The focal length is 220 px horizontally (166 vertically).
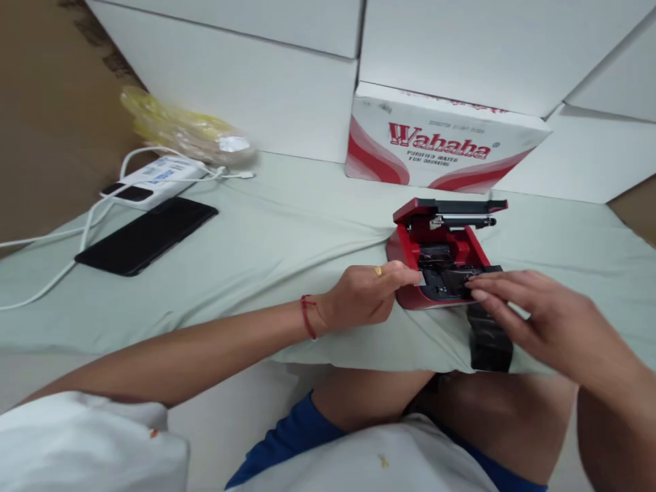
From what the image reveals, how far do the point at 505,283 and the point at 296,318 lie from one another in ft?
0.72

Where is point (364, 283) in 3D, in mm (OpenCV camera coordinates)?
(38, 49, 213)

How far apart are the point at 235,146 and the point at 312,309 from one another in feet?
1.24

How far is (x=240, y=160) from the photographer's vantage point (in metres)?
0.47

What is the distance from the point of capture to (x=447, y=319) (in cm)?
28.6

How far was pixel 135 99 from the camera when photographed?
404mm

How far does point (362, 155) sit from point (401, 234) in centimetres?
25.0

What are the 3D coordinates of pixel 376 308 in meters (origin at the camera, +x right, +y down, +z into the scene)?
(0.052, 0.087, 0.221)

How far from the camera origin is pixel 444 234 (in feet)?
1.03

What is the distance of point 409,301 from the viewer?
11.66 inches

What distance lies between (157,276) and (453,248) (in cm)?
41.5

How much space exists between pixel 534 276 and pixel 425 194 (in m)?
0.32

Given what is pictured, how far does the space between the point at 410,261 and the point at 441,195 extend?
0.28m

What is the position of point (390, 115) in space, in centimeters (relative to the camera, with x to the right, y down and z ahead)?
(10.0, -27.3, 32.7)

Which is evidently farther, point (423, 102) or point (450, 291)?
point (423, 102)

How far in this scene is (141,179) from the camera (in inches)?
16.47

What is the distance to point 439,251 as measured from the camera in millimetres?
300

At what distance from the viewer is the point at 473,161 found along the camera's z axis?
366mm

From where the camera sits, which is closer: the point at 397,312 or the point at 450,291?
the point at 450,291

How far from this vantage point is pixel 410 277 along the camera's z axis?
0.19 metres
